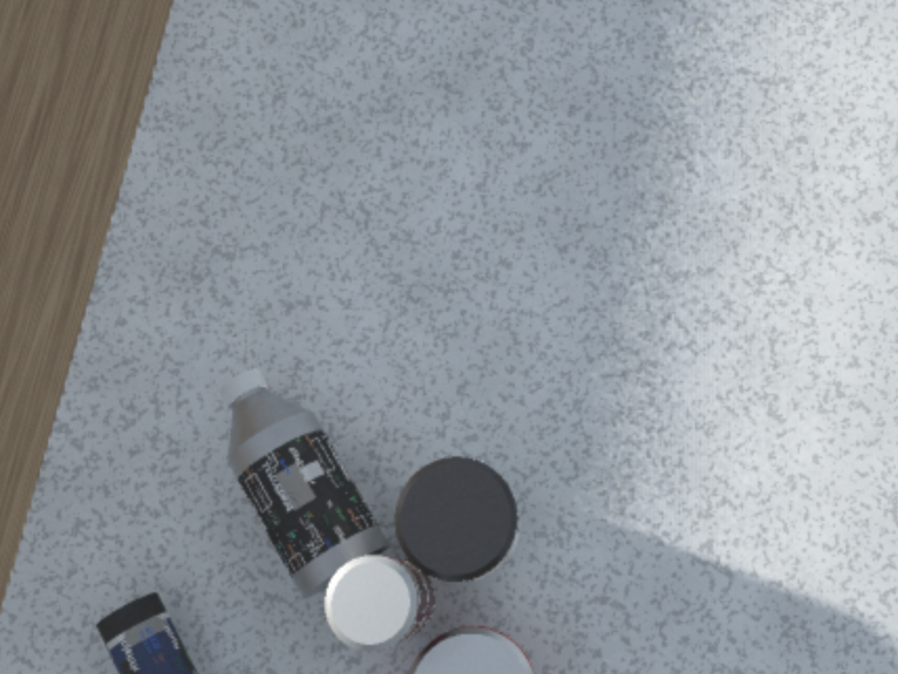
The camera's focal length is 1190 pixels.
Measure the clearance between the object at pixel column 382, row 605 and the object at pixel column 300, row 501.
4 mm

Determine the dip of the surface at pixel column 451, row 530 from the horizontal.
0 degrees

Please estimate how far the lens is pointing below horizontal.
78 degrees

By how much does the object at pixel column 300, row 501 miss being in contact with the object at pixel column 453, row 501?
13 mm

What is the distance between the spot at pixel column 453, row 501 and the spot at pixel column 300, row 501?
110 mm

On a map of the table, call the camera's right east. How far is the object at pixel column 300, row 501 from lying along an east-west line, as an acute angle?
59 degrees

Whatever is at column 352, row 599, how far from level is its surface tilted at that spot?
0 degrees

